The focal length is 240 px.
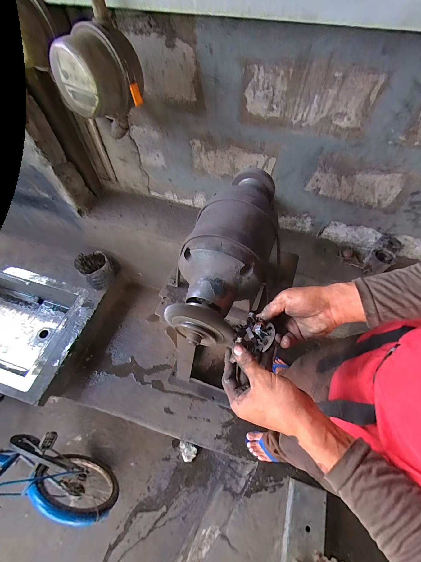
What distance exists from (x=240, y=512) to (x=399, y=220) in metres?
1.261

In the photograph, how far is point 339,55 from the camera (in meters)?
0.568

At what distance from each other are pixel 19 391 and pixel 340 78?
1.632m

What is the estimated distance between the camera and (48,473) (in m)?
1.457

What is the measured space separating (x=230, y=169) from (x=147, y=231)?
1.447 ft

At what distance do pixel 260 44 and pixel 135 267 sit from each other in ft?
3.607

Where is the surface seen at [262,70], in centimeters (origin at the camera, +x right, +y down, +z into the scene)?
(13.8, -55.6, 64.0)

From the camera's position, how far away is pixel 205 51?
2.069 feet

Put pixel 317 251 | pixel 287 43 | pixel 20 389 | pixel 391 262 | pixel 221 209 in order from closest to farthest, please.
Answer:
pixel 221 209 → pixel 287 43 → pixel 391 262 → pixel 317 251 → pixel 20 389

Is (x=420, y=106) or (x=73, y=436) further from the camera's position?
(x=73, y=436)

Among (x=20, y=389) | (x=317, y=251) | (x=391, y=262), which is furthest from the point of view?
(x=20, y=389)

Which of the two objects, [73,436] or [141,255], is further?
[73,436]

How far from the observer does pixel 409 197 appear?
78.3 centimetres

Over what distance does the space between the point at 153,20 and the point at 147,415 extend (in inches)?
55.61

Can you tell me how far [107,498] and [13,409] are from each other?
1.007 m

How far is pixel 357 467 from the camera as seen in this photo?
0.249 metres

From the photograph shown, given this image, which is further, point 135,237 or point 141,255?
point 141,255

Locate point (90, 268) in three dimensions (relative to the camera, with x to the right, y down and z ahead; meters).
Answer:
(-0.691, -0.074, 1.390)

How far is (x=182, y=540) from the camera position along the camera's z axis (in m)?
1.553

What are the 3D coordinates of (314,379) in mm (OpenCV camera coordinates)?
(305, 286, 707)

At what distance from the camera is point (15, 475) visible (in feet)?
5.670

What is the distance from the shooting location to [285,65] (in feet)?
2.019

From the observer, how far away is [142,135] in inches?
35.16
